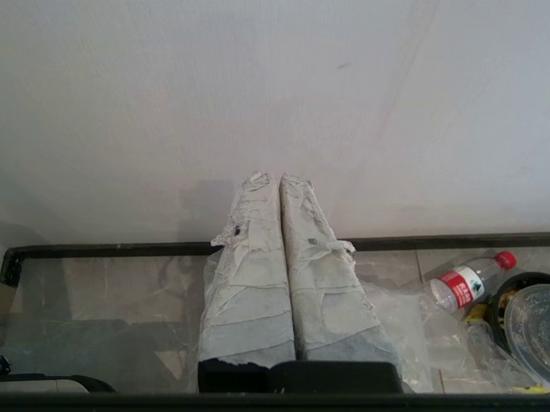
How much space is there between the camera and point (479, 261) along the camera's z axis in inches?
28.60

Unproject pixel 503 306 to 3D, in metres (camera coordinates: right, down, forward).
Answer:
(0.390, 0.174, 0.666)

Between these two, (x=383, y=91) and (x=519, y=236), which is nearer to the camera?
(x=383, y=91)

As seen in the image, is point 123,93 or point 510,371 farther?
point 510,371

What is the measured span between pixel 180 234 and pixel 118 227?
0.110 m

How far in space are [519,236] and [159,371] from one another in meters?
0.724

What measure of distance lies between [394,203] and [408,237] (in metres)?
0.169

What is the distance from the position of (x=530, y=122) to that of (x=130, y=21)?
0.426 m

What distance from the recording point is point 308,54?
0.324 meters

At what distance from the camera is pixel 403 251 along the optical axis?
29.24 inches

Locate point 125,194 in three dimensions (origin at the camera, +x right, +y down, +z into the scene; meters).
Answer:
(-0.223, -0.016, 0.532)

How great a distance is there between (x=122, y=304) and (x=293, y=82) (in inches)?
21.66

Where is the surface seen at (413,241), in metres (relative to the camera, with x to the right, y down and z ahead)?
(0.265, 0.069, 0.744)

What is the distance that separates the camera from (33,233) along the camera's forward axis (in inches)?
25.22

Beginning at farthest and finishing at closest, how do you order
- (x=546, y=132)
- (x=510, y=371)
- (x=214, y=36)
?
1. (x=510, y=371)
2. (x=546, y=132)
3. (x=214, y=36)

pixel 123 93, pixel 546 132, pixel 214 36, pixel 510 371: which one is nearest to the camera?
pixel 214 36

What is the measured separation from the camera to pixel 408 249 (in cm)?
74.4

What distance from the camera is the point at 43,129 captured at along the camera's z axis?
15.33 inches

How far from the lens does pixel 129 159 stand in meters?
0.449

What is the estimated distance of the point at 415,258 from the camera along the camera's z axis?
736mm

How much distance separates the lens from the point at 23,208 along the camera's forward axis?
554 mm

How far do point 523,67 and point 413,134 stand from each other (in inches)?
4.56
